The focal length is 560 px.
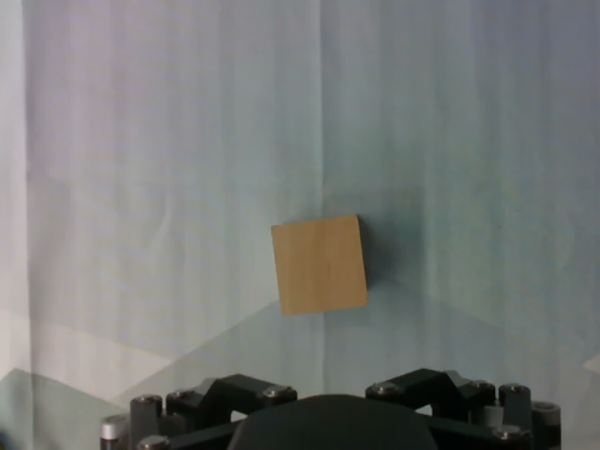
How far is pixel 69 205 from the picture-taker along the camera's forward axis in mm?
433

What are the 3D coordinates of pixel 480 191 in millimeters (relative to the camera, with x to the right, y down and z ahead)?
(136, -25, 418)

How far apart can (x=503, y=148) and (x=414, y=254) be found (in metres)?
0.10

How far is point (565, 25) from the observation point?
41.4 centimetres

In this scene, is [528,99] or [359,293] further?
[528,99]

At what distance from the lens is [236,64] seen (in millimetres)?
427

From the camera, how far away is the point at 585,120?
1.357 feet

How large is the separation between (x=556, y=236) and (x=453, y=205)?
0.269ft

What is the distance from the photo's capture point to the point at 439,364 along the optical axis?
42.0 centimetres

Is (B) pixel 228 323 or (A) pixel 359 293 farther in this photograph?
(B) pixel 228 323

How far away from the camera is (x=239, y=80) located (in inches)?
16.80

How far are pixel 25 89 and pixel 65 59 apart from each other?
37mm

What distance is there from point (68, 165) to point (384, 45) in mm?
252

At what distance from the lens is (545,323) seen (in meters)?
0.42

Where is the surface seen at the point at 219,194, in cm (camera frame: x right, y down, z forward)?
(-6.0, -2.3, 42.8)

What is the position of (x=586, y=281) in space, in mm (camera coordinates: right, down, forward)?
(216, 43, 414)

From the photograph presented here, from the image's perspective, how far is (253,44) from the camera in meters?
0.43

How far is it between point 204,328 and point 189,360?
26 mm

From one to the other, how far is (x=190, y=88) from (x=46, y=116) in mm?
107

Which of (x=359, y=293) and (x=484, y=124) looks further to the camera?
(x=484, y=124)

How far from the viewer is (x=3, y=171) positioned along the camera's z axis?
0.43m
